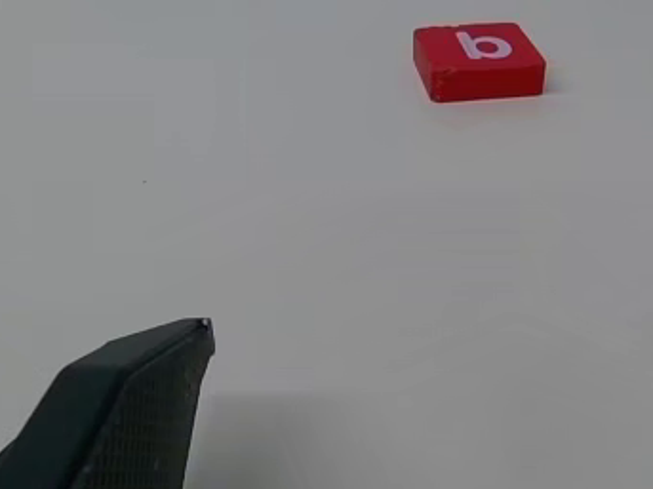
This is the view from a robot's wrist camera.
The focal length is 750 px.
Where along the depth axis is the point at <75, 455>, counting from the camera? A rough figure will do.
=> about 7 cm
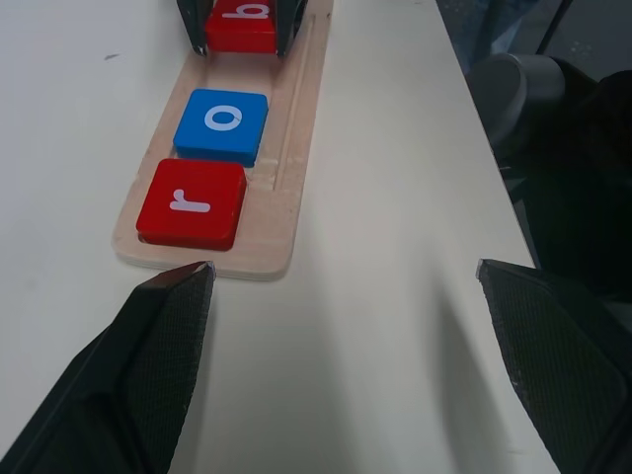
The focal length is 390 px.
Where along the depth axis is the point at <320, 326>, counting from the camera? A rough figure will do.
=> about 12 cm
